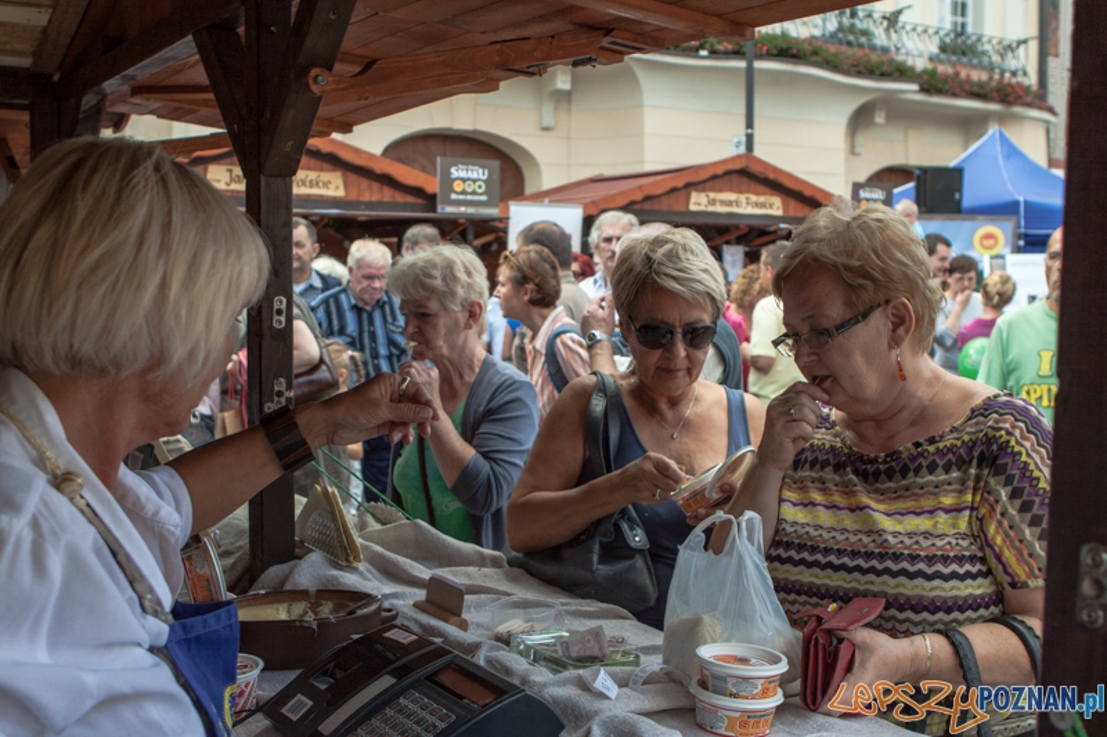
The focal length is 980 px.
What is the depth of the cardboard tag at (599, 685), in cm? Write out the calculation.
Edges: (588, 668), (614, 699)
Real size ≈ 6.8 cm
Size in pixels = √((614 − 588)² + (699 − 668)²) = 40 px
Depth = focal length × real size / size in pixels = 980 × 6.8 / 40 = 166.6 cm
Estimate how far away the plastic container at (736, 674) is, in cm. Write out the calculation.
Edges: (696, 660), (788, 667)
Real size ≈ 14.0 cm
Size in pixels = √((788 − 696)² + (667 − 660)²) = 92 px
Depth = focal length × real size / size in pixels = 980 × 14.0 / 92 = 149.1 cm
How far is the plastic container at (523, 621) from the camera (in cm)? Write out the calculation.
Edges: (492, 625), (561, 606)
Real size ≈ 15.6 cm
Size in pixels = √((561 − 492)² + (625 − 606)²) = 72 px
Depth = focal length × real size / size in pixels = 980 × 15.6 / 72 = 212.3 cm
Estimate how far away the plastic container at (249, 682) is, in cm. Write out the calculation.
Edges: (244, 653), (235, 720)
Real size ≈ 12.0 cm
Size in pixels = √((244 − 235)² + (720 − 653)²) = 68 px
Depth = focal length × real size / size in pixels = 980 × 12.0 / 68 = 172.9 cm
